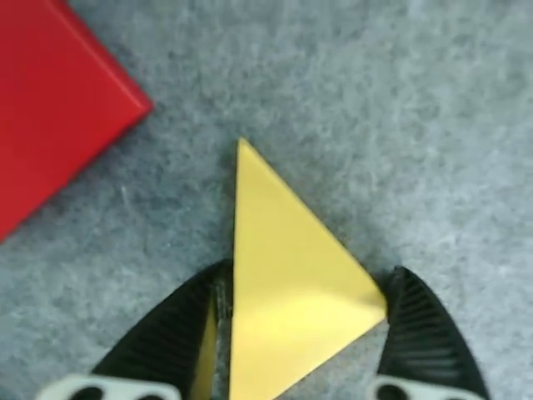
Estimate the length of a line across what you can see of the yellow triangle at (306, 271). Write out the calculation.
True size ~ 3.8 cm
Endpoints: (234, 269), (367, 273)
Apparent size = sqrt((367 - 234)**2 + (273 - 269)**2) = 133 px
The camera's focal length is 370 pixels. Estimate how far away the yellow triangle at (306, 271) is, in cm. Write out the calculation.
Distance = focal length * true size / apparent size = 370 * 3.8 / 133 = 10.6 cm
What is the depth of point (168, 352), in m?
0.083
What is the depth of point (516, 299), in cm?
12.2
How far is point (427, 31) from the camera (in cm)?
9.6
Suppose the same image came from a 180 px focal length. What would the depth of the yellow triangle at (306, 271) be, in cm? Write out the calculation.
Distance = focal length * true size / apparent size = 180 * 3.8 / 133 = 5.1 cm
